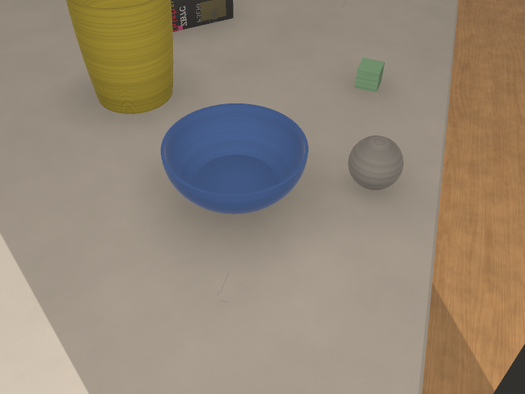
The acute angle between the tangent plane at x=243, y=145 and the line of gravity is 46°.
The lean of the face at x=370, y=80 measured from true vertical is 0°.
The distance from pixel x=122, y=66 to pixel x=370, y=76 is 8 in.
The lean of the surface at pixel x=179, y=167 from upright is 38°.
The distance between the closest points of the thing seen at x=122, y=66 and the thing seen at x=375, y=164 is 6 in.
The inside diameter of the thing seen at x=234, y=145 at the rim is 4 in.
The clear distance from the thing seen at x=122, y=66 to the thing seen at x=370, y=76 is 6 in.
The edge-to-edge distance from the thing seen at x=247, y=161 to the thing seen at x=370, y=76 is 5 in.
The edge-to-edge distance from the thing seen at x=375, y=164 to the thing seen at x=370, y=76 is 4 in.
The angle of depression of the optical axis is 44°.
